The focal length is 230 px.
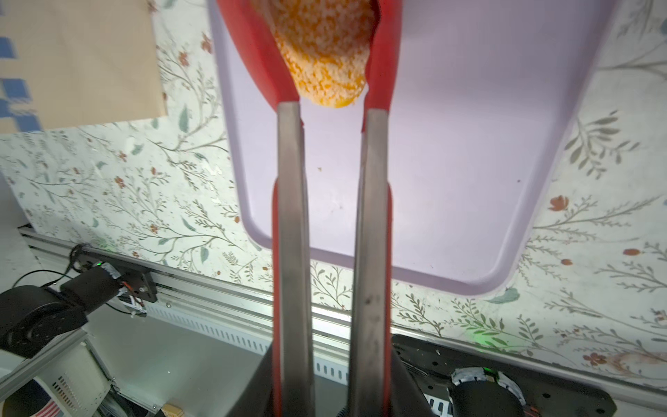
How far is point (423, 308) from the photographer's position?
0.248 metres

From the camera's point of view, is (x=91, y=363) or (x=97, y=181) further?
(x=91, y=363)

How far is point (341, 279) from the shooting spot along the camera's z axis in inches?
10.65

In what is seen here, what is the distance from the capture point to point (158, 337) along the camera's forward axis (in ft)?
1.615

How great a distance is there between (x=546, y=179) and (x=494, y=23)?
0.342ft

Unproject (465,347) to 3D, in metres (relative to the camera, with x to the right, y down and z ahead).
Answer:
(0.143, 0.145, 0.249)

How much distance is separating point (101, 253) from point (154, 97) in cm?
37.2

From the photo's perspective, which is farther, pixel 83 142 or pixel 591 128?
pixel 83 142

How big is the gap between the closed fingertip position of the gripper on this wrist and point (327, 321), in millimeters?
231

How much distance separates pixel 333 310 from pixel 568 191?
0.823 ft

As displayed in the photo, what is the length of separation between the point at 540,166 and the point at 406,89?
109 mm

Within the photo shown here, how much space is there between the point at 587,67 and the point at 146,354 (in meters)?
0.831

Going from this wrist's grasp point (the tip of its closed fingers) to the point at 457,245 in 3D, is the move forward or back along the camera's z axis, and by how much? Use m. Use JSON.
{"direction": "forward", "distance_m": 0.114}

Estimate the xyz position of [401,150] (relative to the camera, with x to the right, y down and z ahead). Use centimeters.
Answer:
(5.8, -4.0, 19.4)

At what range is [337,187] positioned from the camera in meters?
0.226

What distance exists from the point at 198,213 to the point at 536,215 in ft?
1.168

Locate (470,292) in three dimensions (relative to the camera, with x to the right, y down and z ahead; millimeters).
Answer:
(126, 76, 211)

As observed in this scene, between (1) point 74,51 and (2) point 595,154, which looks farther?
(1) point 74,51

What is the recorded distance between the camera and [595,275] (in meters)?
0.184

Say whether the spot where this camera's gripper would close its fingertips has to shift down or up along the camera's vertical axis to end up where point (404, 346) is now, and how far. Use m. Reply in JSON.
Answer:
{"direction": "down", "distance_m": 0.102}

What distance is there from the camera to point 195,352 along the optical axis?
0.460 meters

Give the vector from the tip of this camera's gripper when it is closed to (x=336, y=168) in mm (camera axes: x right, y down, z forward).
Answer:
(6, -81, 124)

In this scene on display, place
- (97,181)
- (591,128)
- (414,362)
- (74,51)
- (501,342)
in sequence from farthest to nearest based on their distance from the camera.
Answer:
(97,181), (414,362), (501,342), (74,51), (591,128)

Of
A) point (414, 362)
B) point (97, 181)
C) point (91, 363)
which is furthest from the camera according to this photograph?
point (91, 363)

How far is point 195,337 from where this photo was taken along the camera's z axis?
43.6cm

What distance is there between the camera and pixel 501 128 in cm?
16.6

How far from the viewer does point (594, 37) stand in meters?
0.136
